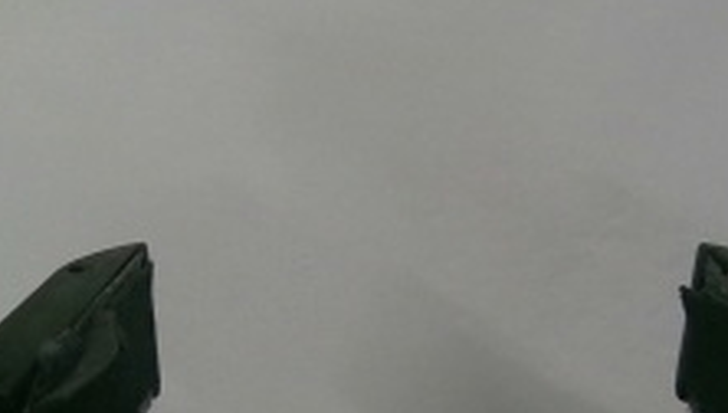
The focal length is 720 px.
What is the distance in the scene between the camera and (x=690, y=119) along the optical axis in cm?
16.2

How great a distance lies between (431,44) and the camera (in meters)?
0.174

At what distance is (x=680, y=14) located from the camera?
17.4cm

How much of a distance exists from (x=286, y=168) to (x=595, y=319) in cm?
7.4

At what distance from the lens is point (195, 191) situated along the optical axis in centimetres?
16.1

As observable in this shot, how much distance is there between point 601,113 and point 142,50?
0.111 m

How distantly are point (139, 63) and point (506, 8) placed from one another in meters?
0.091

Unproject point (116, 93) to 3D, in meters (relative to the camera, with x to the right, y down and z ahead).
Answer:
(-0.060, -0.027, 0.173)

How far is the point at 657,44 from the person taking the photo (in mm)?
171

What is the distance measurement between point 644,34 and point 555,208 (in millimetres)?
51

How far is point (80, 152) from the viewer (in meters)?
0.166

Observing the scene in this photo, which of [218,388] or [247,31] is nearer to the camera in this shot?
[218,388]

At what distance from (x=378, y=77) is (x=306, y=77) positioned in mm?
17

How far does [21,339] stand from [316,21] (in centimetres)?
12.5

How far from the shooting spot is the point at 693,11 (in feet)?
0.573

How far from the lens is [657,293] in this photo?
0.479ft

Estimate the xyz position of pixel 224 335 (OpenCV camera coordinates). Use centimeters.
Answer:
(-2.9, 2.7, 14.6)

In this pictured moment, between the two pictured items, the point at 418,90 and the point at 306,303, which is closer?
the point at 306,303

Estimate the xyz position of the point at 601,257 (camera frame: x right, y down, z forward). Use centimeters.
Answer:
(5.0, 1.1, 15.0)

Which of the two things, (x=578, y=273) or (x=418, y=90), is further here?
(x=418, y=90)

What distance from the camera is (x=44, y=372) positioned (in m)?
0.067
